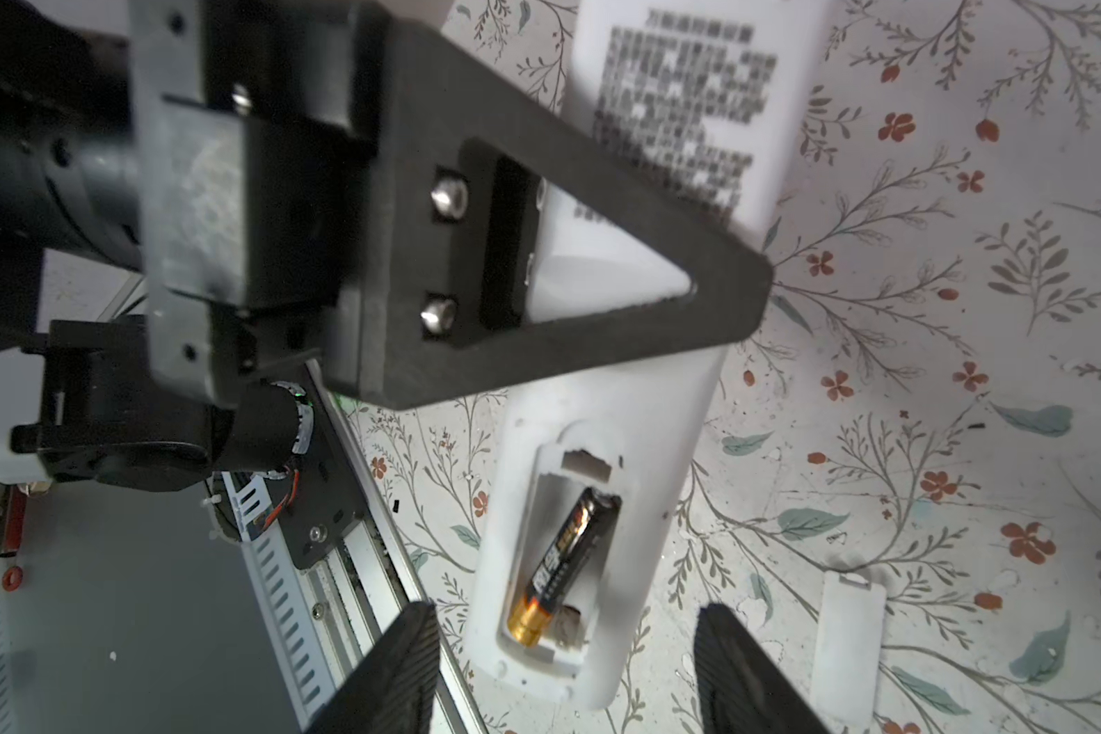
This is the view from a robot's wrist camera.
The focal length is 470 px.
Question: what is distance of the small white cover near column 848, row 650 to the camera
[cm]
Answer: 21.0 cm.

